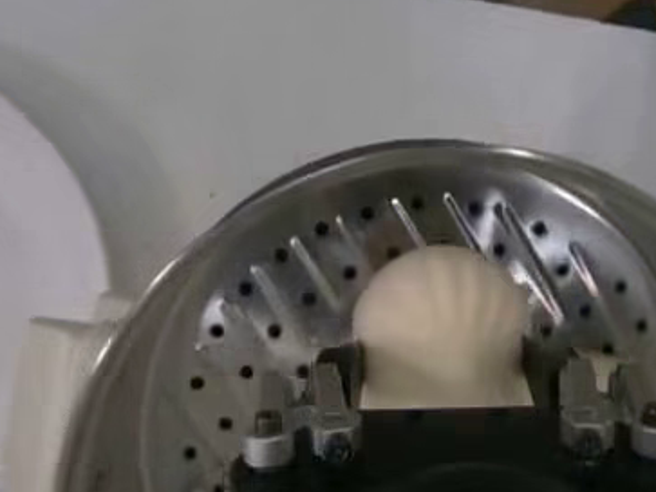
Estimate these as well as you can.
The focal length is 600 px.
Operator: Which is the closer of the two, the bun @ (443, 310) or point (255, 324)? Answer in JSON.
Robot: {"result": "bun @ (443, 310)"}
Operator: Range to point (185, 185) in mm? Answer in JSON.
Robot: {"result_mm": 441}
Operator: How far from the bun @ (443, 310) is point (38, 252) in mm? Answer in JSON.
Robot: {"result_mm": 314}
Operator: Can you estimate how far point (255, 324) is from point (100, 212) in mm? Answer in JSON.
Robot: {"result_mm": 214}
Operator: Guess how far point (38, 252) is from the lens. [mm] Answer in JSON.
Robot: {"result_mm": 439}
